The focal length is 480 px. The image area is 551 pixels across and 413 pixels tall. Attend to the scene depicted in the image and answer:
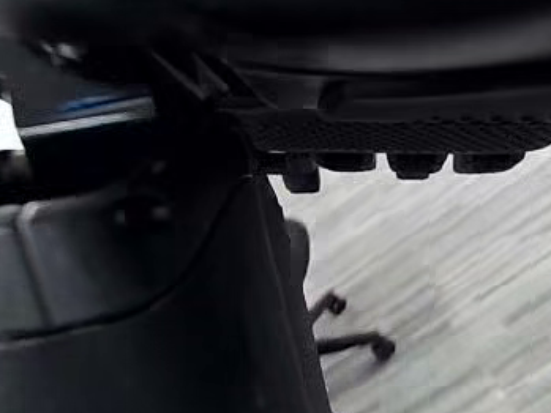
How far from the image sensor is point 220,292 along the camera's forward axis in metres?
0.058

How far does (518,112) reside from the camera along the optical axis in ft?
0.206

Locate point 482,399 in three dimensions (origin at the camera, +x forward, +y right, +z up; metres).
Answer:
(0.911, 0.431, -0.404)

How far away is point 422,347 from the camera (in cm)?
116.0

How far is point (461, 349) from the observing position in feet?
3.488

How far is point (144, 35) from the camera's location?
2.19 inches

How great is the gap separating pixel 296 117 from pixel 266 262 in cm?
2.2

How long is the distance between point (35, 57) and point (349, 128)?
41mm

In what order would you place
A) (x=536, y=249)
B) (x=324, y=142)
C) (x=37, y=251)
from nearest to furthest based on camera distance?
1. (x=37, y=251)
2. (x=324, y=142)
3. (x=536, y=249)

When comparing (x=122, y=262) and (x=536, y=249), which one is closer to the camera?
(x=122, y=262)

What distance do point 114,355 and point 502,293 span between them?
123.2cm

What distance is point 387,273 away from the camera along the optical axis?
5.106ft

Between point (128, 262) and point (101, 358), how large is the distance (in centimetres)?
1.1

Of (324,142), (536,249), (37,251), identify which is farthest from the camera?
(536,249)

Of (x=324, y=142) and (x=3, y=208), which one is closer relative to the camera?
(x=3, y=208)

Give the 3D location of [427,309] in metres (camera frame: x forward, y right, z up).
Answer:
(1.266, 0.423, -0.289)

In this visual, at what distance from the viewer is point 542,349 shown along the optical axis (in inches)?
35.78

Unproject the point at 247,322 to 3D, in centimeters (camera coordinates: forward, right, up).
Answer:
(6.0, -0.4, -1.5)

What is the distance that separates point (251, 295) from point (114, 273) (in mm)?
17

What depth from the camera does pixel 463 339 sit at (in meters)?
1.083

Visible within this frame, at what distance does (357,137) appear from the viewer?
7.6 cm
